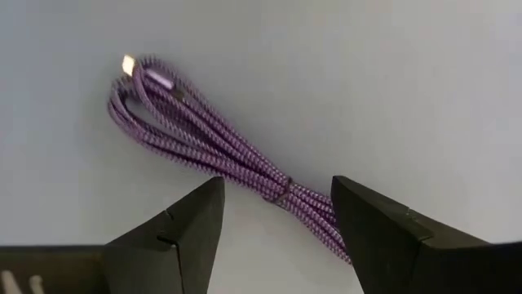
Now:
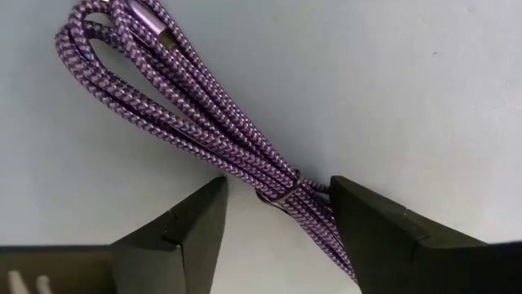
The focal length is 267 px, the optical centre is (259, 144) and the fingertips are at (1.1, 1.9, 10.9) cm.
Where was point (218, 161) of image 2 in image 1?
[222, 175]
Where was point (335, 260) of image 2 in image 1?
[334, 252]
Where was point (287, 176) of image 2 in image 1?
[278, 184]
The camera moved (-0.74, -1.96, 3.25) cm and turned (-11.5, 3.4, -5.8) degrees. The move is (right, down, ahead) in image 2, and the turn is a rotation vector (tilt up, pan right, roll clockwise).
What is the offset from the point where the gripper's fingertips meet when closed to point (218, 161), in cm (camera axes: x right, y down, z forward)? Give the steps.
In image 1: (222, 175)
Lens distortion: small
With the camera's turn undone = (222, 175) rotated by (11.5, -3.4, 5.8) degrees = (205, 117)
Parallax in y = 117 − 161 = -44 px
Pixels from centre = 117 − 144 = -27 px
Depth = (focal length × move down − pixels from centre × move ahead) / parallax = (267 × (-1.96) − (-27) × 3.25) / (-44) = (-523.32 − (-87.75)) / (-44) = -435.57 / (-44) = 9.9 cm
Right of the camera = (x − centre x) × depth / focal length = (218 − 259) × 9.9 / 267 = -1.5 cm
Down from the camera = (y − centre y) × depth / focal length = (161 − 144) × 9.9 / 267 = 0.6 cm
Offset = (right, down, depth) − fingertips = (-1.5, 0.6, 9.9) − (1.1, 1.9, 10.9) = (-2.6, -1.3, -1.0) cm
Between the fingers? maybe
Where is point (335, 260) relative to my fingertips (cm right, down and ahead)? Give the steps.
In image 1: (334, 252)
Lens distortion: small
With the camera's turn undone = (334, 252) rotated by (11.5, -3.4, 5.8) degrees = (305, 198)
Parallax in y = 198 − 260 = -62 px
Pixels from centre = 198 − 144 = 54 px
Depth = (focal length × move down − pixels from centre × move ahead) / parallax = (267 × (-1.96) − 54 × 3.25) / (-62) = (-523.32 − 175.5) / (-62) = -698.82 / (-62) = 11.3 cm
Right of the camera = (x − centre x) × depth / focal length = (335 − 259) × 11.3 / 267 = 3.2 cm
Down from the camera = (y − centre y) × depth / focal length = (260 − 144) × 11.3 / 267 = 4.9 cm
Offset = (right, down, depth) − fingertips = (3.2, 4.9, 11.3) − (1.1, 1.9, 10.9) = (2.1, 3.0, 0.4) cm
Between the fingers? no
